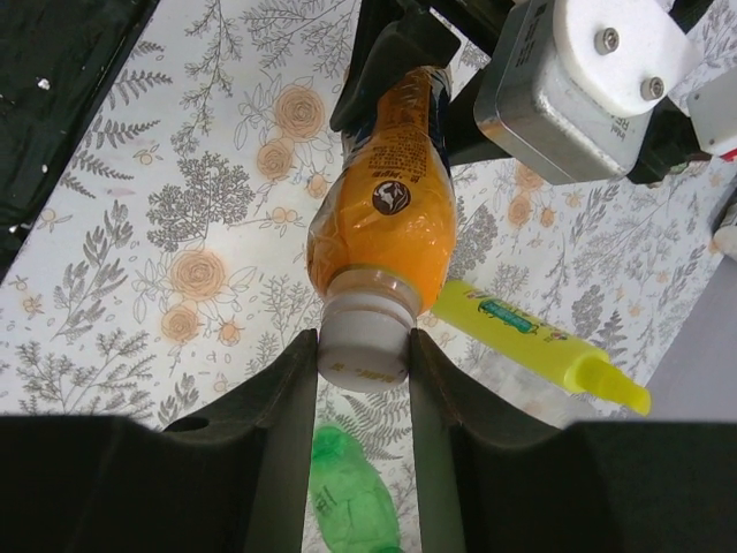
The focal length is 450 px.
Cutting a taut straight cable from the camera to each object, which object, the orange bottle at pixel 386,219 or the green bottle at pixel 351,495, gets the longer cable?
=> the green bottle
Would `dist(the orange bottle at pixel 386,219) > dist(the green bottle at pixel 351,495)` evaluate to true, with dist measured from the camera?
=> no
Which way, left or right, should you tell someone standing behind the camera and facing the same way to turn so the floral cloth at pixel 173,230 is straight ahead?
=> left
